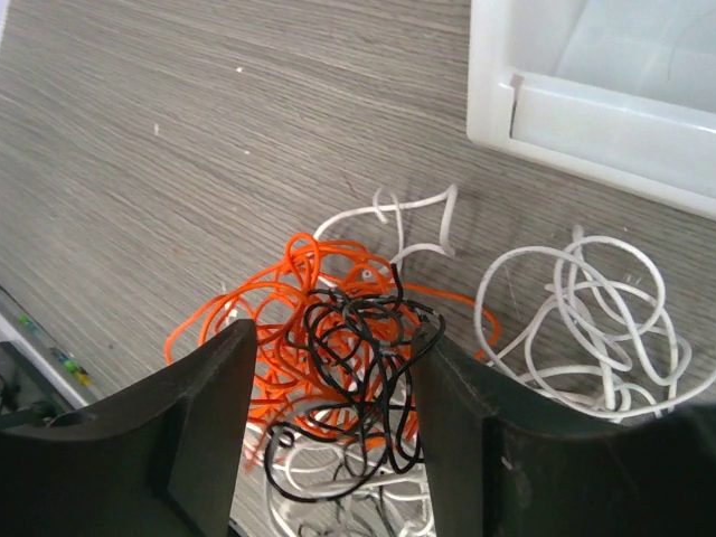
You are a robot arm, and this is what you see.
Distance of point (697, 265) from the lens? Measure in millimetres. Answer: 159
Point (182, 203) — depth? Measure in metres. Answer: 0.275
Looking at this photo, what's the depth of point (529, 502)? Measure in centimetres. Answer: 6.0
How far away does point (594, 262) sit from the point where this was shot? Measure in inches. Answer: 6.8
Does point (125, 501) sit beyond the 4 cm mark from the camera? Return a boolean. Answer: true
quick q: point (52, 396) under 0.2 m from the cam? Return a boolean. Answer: false
